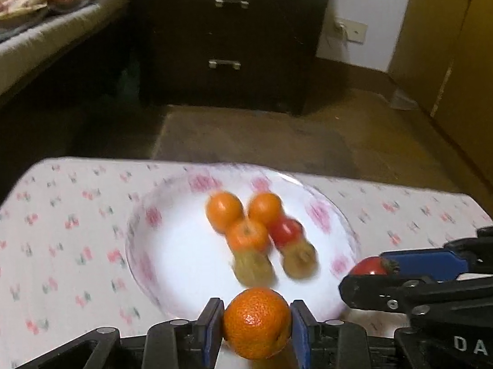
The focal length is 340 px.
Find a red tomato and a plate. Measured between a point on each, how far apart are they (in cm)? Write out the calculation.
Red tomato: pixel (286, 230), depth ≈ 27.5 cm
Plate: pixel (181, 263), depth ≈ 26.3 cm
Gap in the image plane ≈ 8.8 cm
Depth gap = 27.5 − 26.3 = 1.2 cm
Distance = √(gap in the image plane² + depth gap²) = √(8.8² + 1.2²) = 8.9 cm
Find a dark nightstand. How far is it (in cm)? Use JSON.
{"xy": [231, 33], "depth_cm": 86.5}
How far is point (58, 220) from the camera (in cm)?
28.1
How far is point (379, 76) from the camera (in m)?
1.342
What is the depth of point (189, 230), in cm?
28.7
